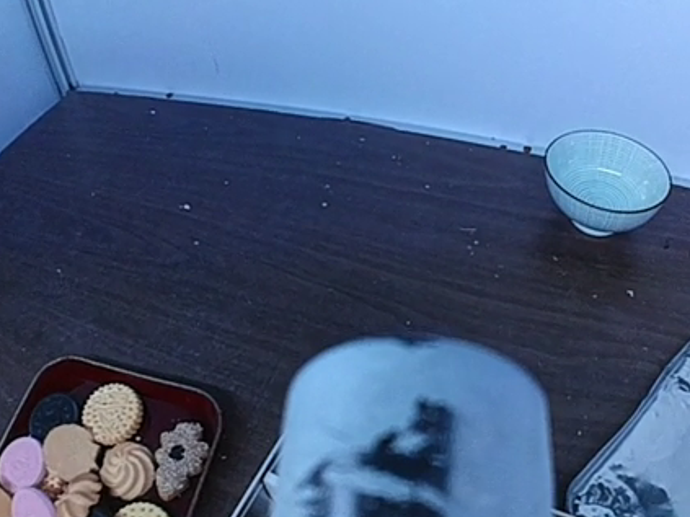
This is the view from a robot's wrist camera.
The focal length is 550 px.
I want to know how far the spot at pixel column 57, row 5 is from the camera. 684 millimeters
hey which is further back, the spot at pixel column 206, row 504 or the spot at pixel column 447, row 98 the spot at pixel column 447, row 98
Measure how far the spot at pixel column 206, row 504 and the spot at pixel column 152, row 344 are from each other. 142 millimeters
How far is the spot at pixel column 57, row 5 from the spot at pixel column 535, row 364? 781 millimeters
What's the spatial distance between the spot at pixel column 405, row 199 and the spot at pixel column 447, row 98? 142 millimeters
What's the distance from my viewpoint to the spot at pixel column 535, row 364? 372 millimeters
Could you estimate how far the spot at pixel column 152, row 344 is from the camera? 419 millimeters
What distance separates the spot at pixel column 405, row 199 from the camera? 504 millimeters
